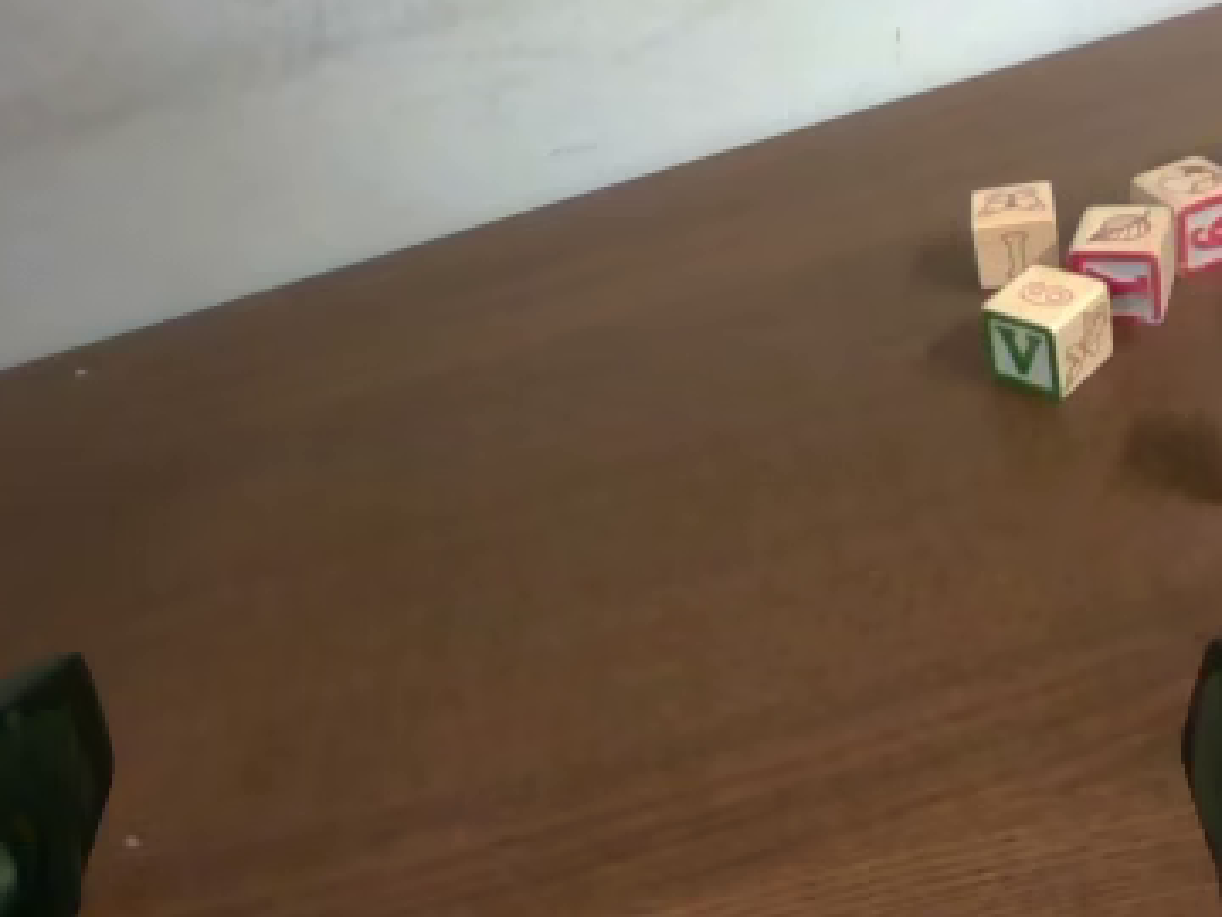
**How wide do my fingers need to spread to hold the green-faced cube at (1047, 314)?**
1.6 in

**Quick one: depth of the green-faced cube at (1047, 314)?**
14.1 in

